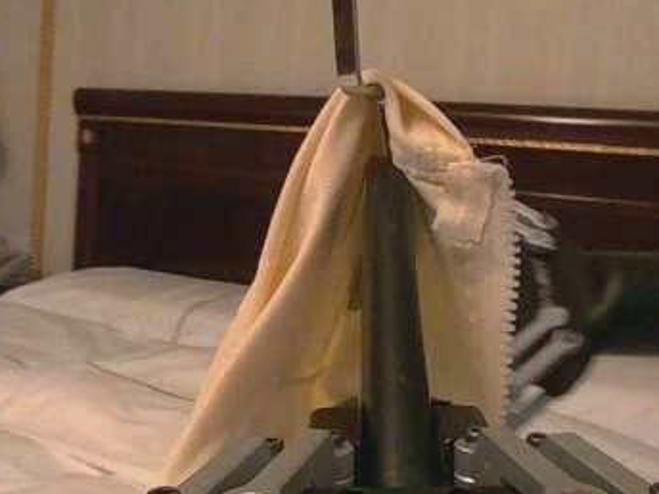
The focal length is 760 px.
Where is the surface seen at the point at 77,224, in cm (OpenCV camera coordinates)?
(-77.8, -6.9, 235.5)

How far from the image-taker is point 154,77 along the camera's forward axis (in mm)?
2296

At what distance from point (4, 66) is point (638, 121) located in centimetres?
202.9

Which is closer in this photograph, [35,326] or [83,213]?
[35,326]

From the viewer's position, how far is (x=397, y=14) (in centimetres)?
195.3

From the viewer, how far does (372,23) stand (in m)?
1.991

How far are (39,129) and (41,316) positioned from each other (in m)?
1.091

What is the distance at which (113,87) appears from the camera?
2364 millimetres

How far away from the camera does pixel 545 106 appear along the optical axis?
5.708 ft

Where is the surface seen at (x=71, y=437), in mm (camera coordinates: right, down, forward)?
(-340, 252, 1004)

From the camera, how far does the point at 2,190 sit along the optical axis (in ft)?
8.519

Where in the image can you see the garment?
[290,295]

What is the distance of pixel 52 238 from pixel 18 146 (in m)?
0.341

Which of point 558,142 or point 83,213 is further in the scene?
point 83,213

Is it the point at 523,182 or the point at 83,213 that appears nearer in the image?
the point at 523,182

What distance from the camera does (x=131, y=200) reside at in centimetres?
228.8

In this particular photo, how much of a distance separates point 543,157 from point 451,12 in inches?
17.77

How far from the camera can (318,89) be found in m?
2.065
